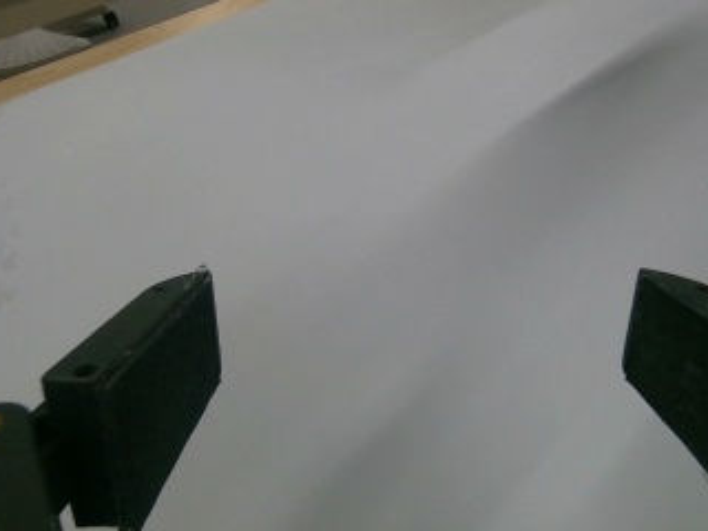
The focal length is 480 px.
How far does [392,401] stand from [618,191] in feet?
0.487

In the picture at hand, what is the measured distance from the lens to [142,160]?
0.891 ft

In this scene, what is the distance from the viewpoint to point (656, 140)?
0.242m

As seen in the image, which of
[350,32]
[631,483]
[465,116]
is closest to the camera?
[631,483]

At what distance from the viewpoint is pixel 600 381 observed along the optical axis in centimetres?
16.2

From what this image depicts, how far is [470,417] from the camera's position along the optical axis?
0.523ft

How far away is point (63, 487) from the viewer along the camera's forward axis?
0.064 metres

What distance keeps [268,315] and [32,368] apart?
9.3cm

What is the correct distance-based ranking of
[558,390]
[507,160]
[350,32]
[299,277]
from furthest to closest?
[350,32] → [507,160] → [299,277] → [558,390]

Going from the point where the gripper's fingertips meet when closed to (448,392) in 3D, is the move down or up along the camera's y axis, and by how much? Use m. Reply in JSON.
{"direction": "down", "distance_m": 0.037}

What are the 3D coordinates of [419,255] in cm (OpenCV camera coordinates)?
(2.8, -0.4, 20.7)

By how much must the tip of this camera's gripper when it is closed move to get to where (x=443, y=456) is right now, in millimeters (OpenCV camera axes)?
(15, 54, 39)

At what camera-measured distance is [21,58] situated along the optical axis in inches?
60.08

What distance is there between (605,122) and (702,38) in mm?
125

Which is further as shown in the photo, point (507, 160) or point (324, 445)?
point (507, 160)

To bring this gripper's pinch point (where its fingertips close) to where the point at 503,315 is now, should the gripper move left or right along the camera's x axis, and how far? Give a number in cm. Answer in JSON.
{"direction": "right", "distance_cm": 4.4}

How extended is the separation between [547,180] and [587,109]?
6.9 centimetres

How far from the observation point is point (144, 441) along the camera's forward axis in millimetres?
72

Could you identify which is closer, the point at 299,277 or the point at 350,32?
the point at 299,277

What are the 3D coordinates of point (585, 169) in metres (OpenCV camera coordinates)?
(0.114, -0.048, 0.233)

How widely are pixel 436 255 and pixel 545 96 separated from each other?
0.462 feet

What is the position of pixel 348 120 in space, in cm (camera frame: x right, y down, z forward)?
(-0.3, -8.4, 27.9)

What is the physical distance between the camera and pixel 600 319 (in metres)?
0.178

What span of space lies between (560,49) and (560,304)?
0.209m

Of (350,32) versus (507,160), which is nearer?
(507,160)

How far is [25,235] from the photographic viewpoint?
24.0 cm

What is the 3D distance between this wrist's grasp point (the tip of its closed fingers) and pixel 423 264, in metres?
0.093
